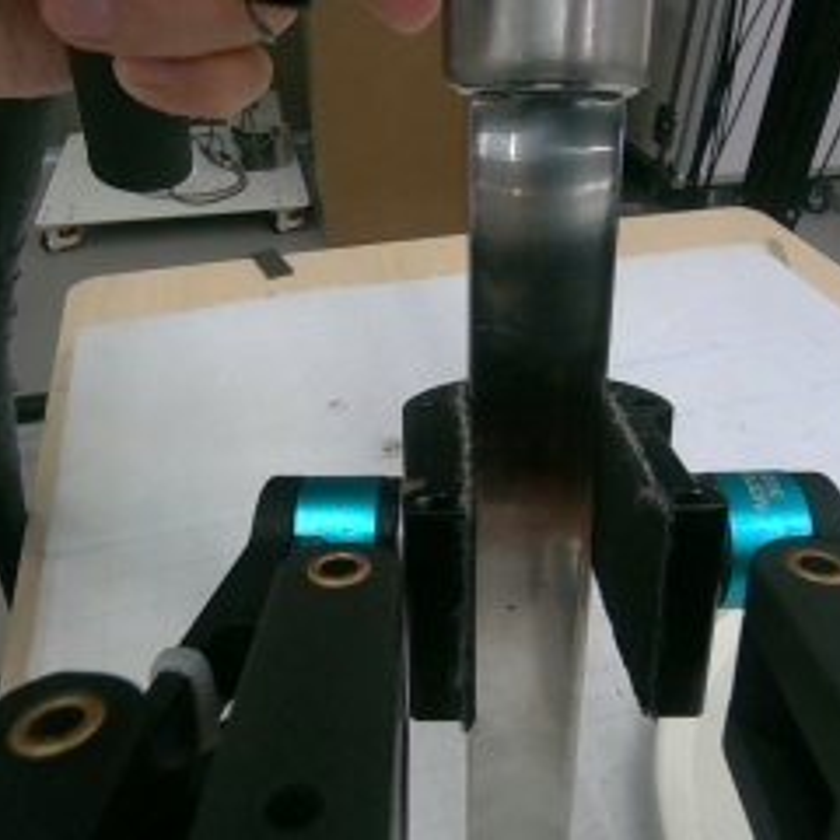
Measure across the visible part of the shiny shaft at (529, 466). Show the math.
Physical size: about 1.3 cm
Opposite edges: (475, 465), (594, 468)
Apparent size = sqrt((594 - 475)^2 + (468 - 465)^2) = 119 px
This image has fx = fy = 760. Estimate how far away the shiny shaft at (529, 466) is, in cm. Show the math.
Depth = focal length * physical size / apparent size = 760 * 1.3 / 119 = 8.3 cm
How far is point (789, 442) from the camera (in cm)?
41.3
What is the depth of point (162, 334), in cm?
48.5
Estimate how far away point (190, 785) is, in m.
0.06
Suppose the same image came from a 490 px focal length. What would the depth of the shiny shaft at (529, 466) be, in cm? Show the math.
Depth = focal length * physical size / apparent size = 490 * 1.3 / 119 = 5.4 cm
